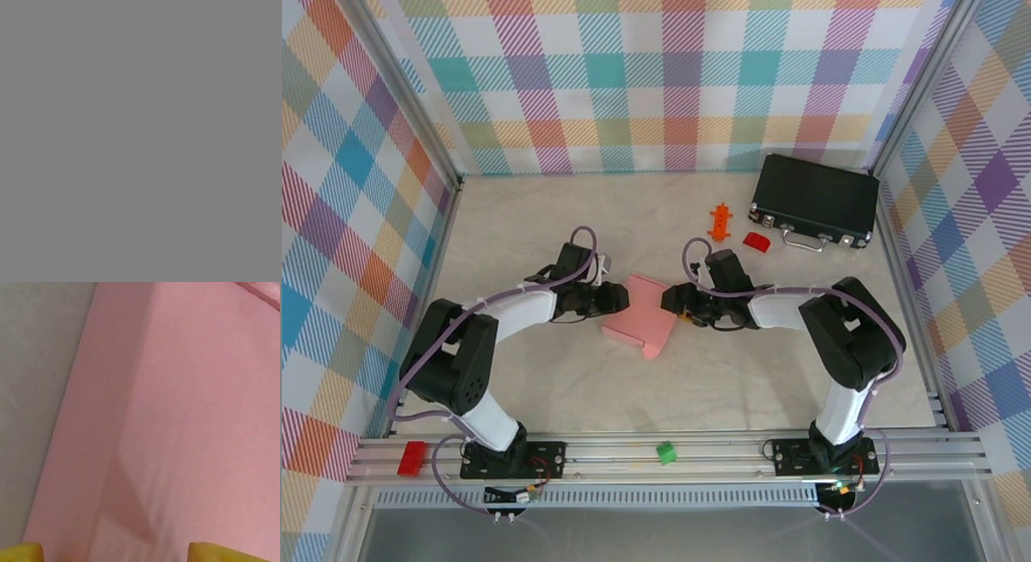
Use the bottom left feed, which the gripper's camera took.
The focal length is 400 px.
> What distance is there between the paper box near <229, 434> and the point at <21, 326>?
6.6 cm
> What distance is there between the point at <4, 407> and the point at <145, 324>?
4.9 cm
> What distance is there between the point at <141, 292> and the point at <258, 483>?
6.1 cm
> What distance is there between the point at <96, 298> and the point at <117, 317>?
2.1 cm
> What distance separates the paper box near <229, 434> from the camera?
10.6 cm
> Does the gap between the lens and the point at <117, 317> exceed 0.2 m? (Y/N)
N
